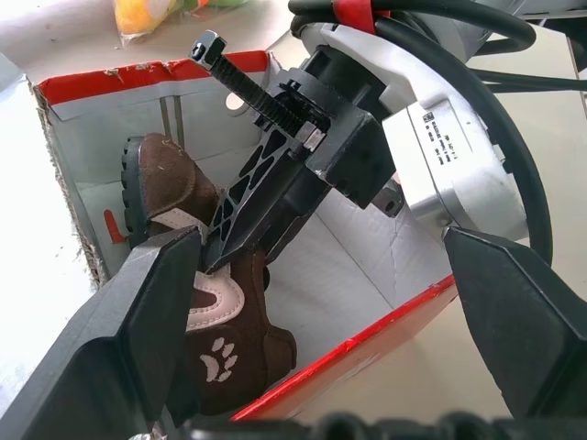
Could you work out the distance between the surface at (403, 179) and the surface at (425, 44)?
approx 39 millimetres

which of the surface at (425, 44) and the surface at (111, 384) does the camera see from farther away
It would be the surface at (425, 44).

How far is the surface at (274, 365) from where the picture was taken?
Approximately 146 millimetres.

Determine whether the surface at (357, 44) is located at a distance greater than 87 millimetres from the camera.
Yes.

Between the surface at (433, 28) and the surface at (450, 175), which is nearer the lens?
The surface at (450, 175) is nearer.

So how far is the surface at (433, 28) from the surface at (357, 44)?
Looks like 26 millimetres.

